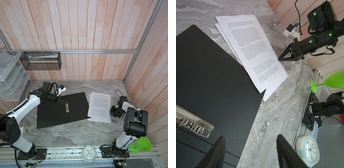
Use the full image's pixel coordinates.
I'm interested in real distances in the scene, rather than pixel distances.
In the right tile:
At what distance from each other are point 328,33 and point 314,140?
0.388 metres

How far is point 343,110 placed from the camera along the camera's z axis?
415mm

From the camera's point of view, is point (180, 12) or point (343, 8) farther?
point (343, 8)

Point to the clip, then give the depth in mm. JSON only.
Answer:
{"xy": [183, 119], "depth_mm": 194}

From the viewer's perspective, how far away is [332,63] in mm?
657

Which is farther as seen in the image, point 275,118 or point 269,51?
point 269,51

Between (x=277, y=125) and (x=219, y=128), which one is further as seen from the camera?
(x=277, y=125)

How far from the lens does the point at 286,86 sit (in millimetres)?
460

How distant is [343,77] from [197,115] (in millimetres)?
617

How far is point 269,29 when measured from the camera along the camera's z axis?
0.500 metres

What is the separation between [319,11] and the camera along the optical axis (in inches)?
13.68

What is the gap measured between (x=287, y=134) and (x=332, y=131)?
1.324ft

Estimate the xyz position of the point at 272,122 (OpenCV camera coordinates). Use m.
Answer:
(0.043, 0.134, 0.349)

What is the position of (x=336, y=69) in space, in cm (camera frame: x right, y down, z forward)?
(49.0, -8.9, 66.8)

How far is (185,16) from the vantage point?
10.21 inches

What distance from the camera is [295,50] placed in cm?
39.9

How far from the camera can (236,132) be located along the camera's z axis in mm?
261

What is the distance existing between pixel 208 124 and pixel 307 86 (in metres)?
0.542
